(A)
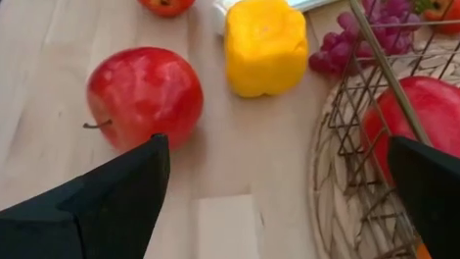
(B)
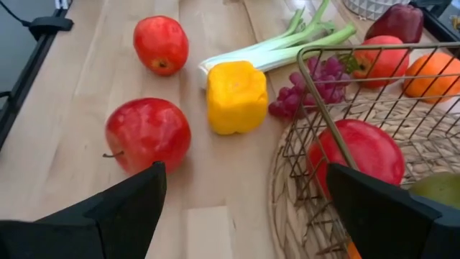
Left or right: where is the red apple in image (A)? left
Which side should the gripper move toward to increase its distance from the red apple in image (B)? right
